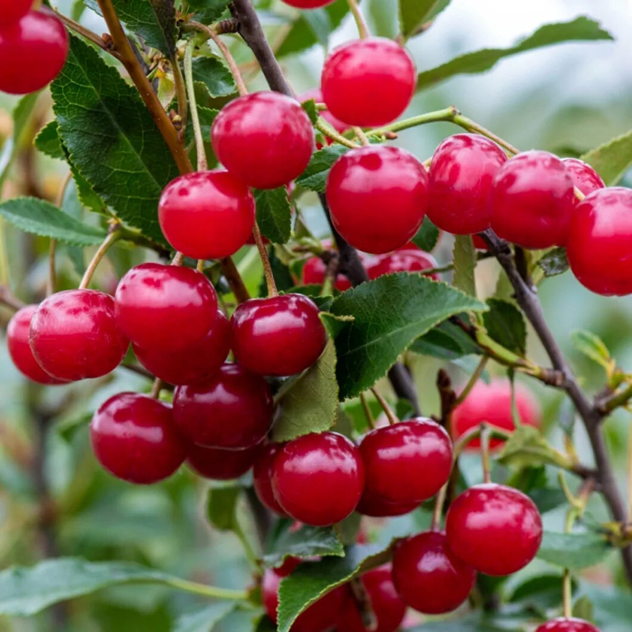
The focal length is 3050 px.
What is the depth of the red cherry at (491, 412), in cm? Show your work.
Opposite edges: (451, 415), (540, 415)
Physical size ≈ 2.7 cm
Apparent size = 540 − 451 = 89 px
Depth = focal length × physical size ÷ apparent size = 3050 × 2.7 ÷ 89 = 92.5 cm
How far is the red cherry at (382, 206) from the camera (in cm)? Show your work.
Opposite edges: (377, 144), (377, 254)
Physical size ≈ 2.0 cm
Apparent size = 254 − 144 = 110 px
Depth = focal length × physical size ÷ apparent size = 3050 × 2.0 ÷ 110 = 55.5 cm
